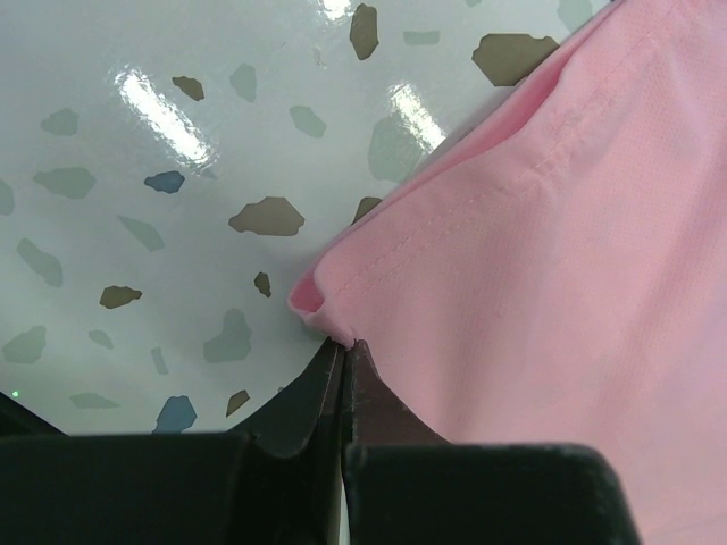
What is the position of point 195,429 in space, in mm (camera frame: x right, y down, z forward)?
(-64, 56, 160)

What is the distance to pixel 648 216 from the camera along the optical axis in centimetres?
15.5

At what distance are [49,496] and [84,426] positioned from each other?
150 millimetres

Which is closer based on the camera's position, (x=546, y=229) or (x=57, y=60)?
(x=57, y=60)

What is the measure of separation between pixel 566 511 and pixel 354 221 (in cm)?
11.9

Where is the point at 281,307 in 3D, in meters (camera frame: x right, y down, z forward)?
(-0.030, 0.010, 0.149)

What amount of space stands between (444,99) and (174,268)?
99mm

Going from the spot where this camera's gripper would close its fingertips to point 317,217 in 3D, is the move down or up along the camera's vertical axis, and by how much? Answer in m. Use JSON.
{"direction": "up", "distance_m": 0.043}

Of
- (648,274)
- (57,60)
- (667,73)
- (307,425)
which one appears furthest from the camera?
(648,274)

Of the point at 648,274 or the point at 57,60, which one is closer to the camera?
the point at 57,60

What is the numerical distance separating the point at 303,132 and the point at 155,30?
4.7 centimetres

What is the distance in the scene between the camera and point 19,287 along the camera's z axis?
13.5cm

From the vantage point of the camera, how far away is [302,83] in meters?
0.127

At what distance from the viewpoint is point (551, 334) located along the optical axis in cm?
16.6

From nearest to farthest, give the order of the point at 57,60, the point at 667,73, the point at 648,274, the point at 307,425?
1. the point at 307,425
2. the point at 57,60
3. the point at 667,73
4. the point at 648,274

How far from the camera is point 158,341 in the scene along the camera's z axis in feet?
0.483

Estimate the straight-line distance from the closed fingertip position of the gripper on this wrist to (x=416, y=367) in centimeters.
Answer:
3.0

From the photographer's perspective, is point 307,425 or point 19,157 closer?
point 307,425

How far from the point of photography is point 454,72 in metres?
0.132

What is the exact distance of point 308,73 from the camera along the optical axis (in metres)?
0.127

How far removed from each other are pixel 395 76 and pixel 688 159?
10.5 cm

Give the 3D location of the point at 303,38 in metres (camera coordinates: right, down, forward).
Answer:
(-0.019, -0.067, 0.123)

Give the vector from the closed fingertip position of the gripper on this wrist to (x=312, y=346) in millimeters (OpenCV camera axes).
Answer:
(-12, 0, 8)

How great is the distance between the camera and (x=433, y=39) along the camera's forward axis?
0.128 m

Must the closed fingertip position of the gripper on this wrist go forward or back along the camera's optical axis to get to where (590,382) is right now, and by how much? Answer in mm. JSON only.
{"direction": "forward", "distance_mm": 28}

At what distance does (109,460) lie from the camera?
0.107ft

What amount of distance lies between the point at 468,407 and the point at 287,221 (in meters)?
0.098
